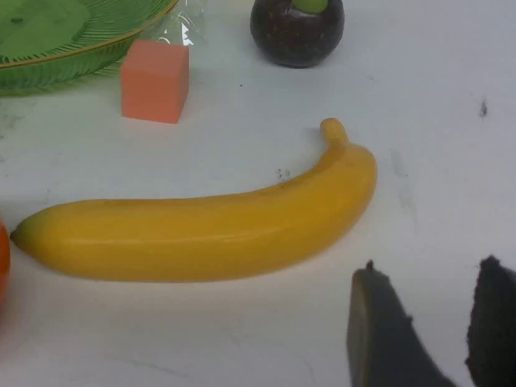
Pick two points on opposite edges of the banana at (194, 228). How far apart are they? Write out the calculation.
Physical size: about 16.8 cm
Edges: (58, 272), (377, 171)
Size in the image = sqrt((377 - 58)^2 + (272 - 171)^2) = 335 px
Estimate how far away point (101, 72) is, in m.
0.39
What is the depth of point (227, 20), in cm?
45.5
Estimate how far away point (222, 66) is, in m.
0.41
